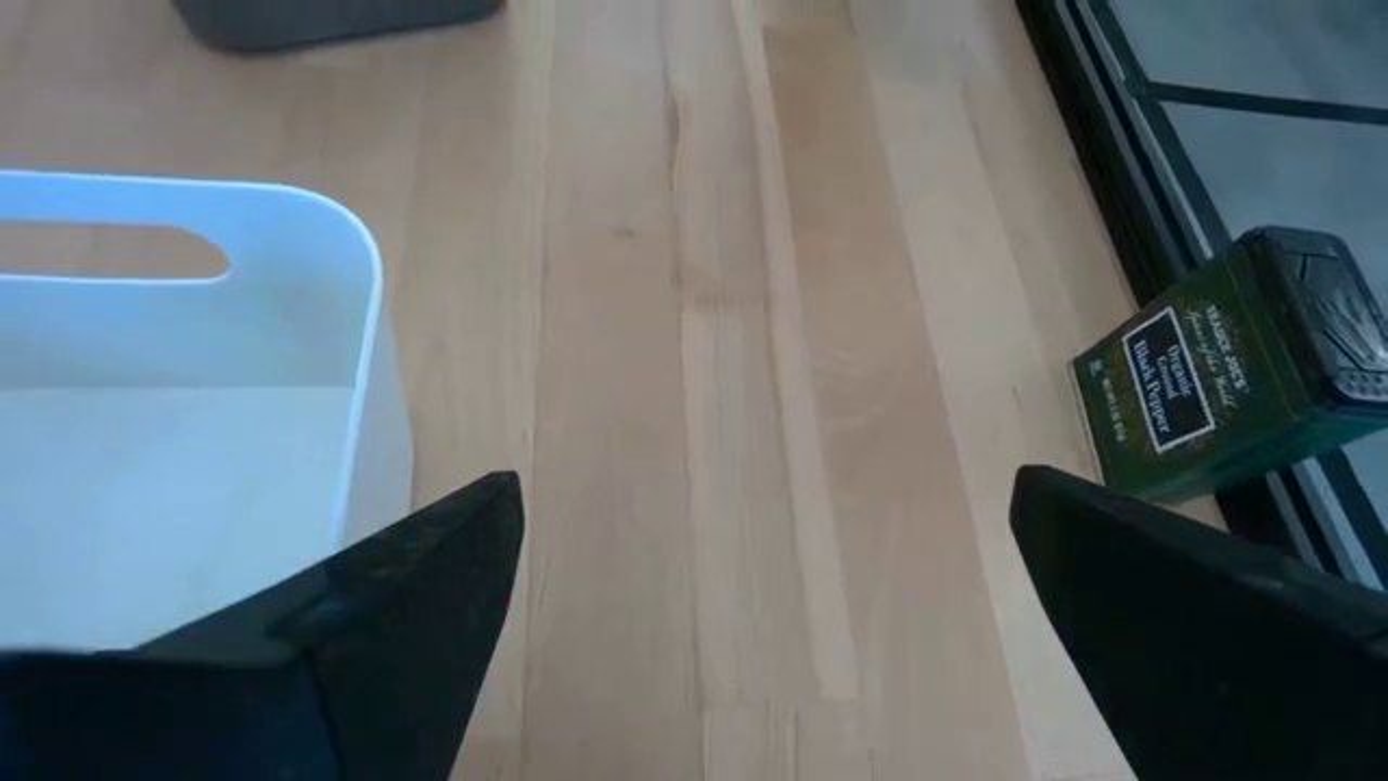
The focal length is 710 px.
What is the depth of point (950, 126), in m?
0.320
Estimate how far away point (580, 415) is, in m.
0.223
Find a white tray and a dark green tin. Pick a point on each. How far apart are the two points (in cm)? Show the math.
White tray: at (196, 413), depth ≈ 19.9 cm
Dark green tin: at (1226, 359), depth ≈ 20.3 cm
Offset across the image ≈ 29.6 cm
Depth offset = 20.3 − 19.9 = 0.4 cm
Straight-line distance = √(offset across the image² + depth offset²) = √(29.6² + 0.4²) = 29.6 cm
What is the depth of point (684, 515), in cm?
21.4
